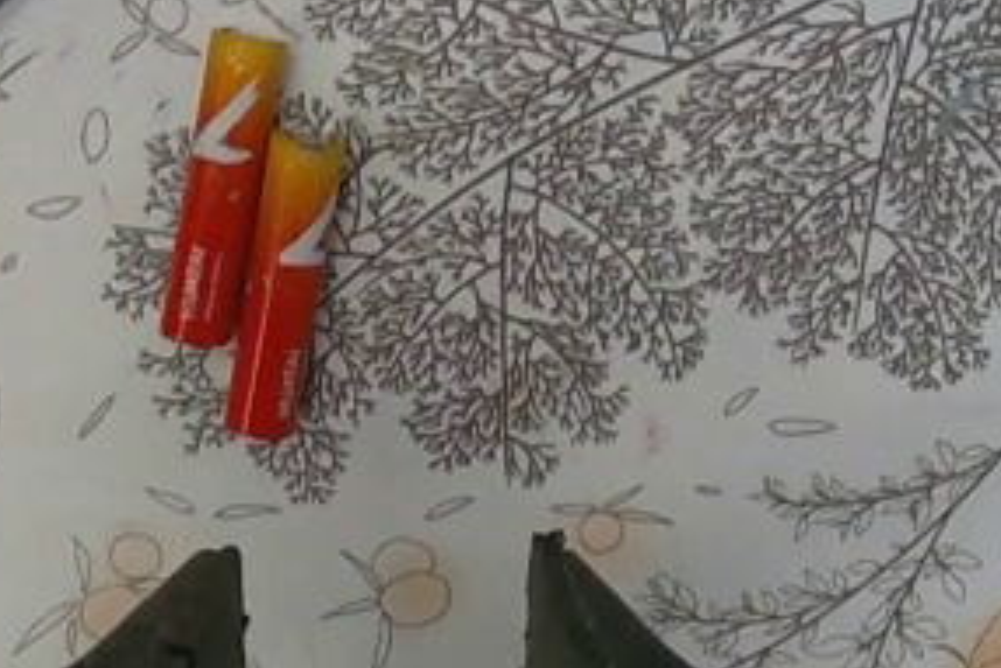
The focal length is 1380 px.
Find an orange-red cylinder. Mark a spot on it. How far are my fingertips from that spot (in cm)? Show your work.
Where the fingertips would meet: at (384, 584), depth ≈ 14.9 cm
Orange-red cylinder: at (243, 75), depth ≈ 18.0 cm
Forward = object depth - fingertip depth = 18.0 - 14.9 = 3.1 cm
Right of the fingertips ≈ -1.9 cm
Down from the fingertips ≈ -6.3 cm
Distance = √(forward² + right² + down²) = √(3.1² + (-1.9)² + (-6.3)²) = 7.3 cm
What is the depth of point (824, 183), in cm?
18.8
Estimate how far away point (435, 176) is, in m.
0.192
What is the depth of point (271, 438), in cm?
19.6
